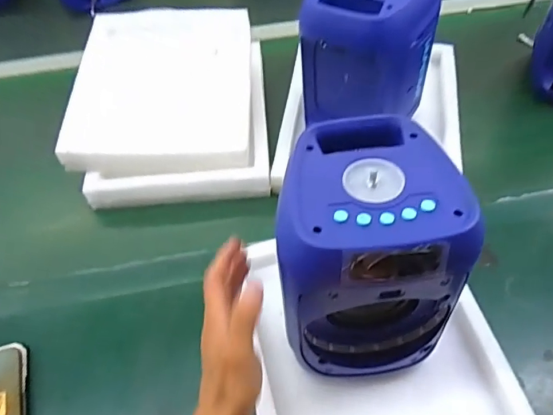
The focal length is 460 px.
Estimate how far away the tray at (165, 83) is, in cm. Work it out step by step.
Edges: (57, 136), (250, 136)
Actual span ≈ 32.8 cm
Span in pixels = 250 - 57 = 193 px
Distance from the camera = focal length × actual span / span in pixels = 460 × 32.8 / 193 = 78.2 cm
